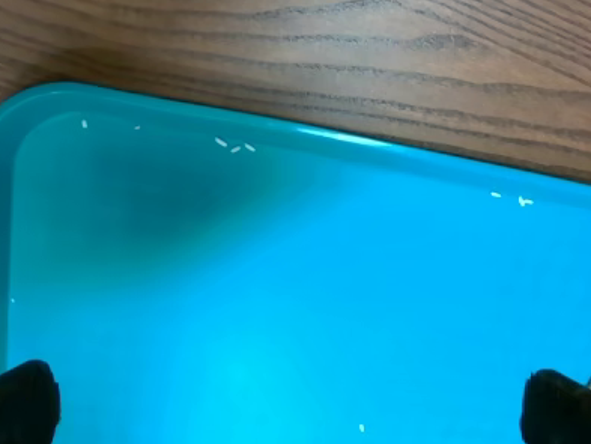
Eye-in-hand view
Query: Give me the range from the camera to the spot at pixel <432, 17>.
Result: 22.8 cm.
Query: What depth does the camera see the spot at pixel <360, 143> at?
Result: 24.0 cm.
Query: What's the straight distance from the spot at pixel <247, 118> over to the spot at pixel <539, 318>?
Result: 21.2 cm.
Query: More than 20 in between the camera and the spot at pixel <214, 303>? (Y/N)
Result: N.
